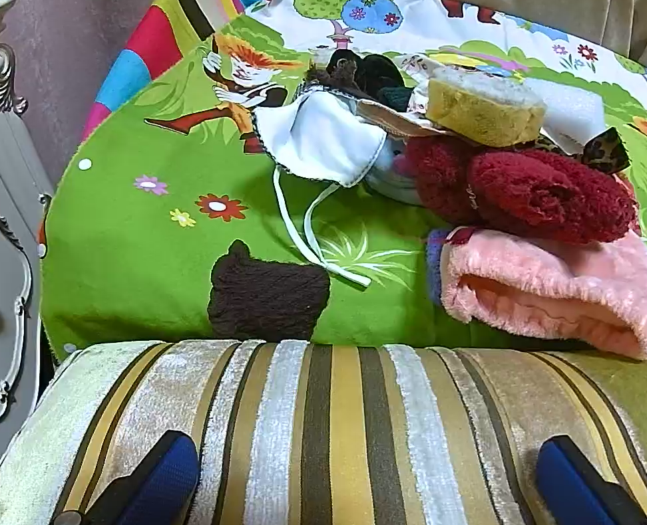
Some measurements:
Please tell me whether the spot at <116, 20> or the spot at <378, 117> is farther from the camera.
=> The spot at <116, 20>, by depth.
For this image, determine the depth of the spot at <489, 409>. In cm, please.
=> Looks like 11.6 centimetres.
closer one? the spot at <104, 122> / the spot at <224, 96>
=> The spot at <104, 122>.
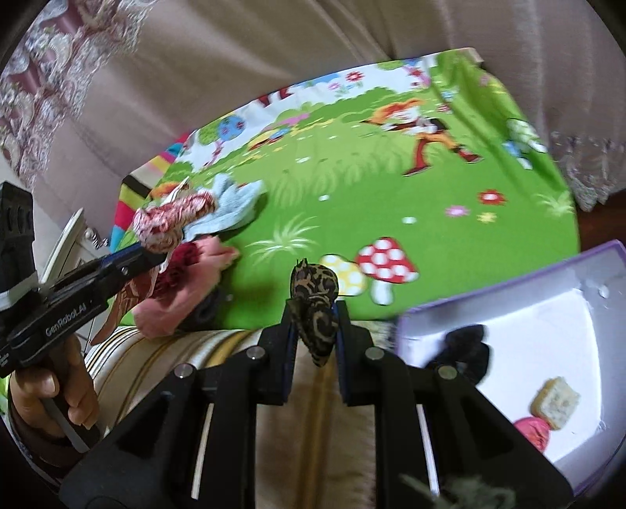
Please tell me whether the spot at <304, 415> or the spot at <312, 219> is farther from the camera.
=> The spot at <312, 219>, by depth.
For this image, determine the depth of the spot at <345, 282>. In cm, please.
=> Looks like 23.1 centimetres.
closer one? the spot at <403, 183> / the spot at <389, 379>
=> The spot at <389, 379>.
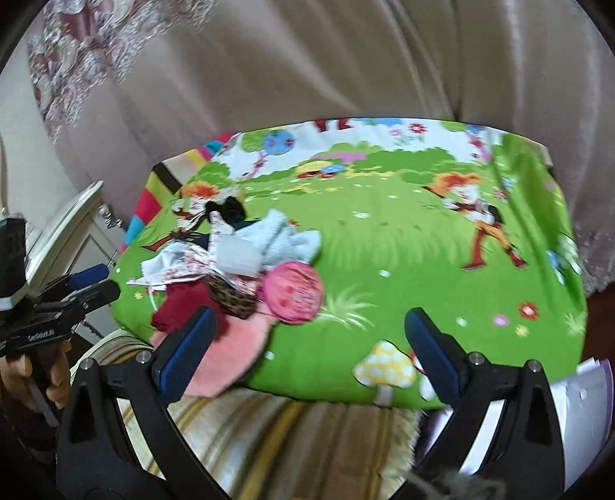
Please tell me whether the spot at <223, 261> or the spot at <469, 80> is farther from the camera.
=> The spot at <469, 80>, by depth.
For this image, determine the depth of the spot at <156, 199>. In cm, please.
=> Looks like 47.1 centimetres.
closer one? the spot at <174, 169> / the spot at <271, 37>
=> The spot at <271, 37>.
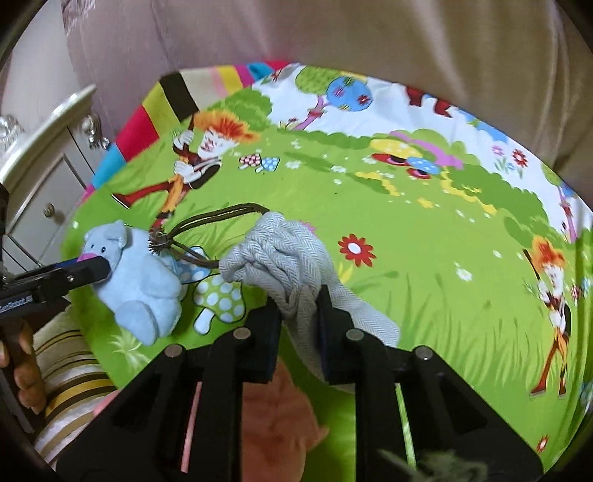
Please tell me whether the spot at <245, 113> or the spot at <424, 188> is farther from the camera.
=> The spot at <245, 113>, by depth.
For this image, determine the depth of the spot at <218, 227>. In cm, please.
=> Looks like 24.5 centimetres.
closer one? the spot at <247, 418> / the spot at <347, 185>
=> The spot at <247, 418>.
